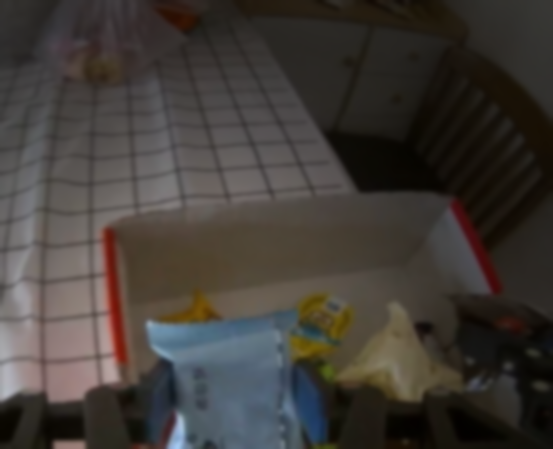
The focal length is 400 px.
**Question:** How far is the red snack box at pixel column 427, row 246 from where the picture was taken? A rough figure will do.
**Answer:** 36 cm

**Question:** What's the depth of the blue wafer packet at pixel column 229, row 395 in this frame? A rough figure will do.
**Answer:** 13 cm

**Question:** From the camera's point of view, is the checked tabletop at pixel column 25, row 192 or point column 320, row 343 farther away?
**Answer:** The checked tabletop at pixel column 25, row 192

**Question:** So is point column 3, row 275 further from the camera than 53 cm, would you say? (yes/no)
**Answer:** No

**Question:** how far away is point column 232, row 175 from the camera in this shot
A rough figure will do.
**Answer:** 43 cm

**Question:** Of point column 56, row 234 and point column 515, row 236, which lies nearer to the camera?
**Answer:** Point column 56, row 234

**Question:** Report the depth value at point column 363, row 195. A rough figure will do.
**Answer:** 29 cm

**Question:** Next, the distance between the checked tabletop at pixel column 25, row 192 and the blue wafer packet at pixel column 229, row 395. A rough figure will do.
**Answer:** 35 cm

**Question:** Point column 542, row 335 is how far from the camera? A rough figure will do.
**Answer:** 16 cm

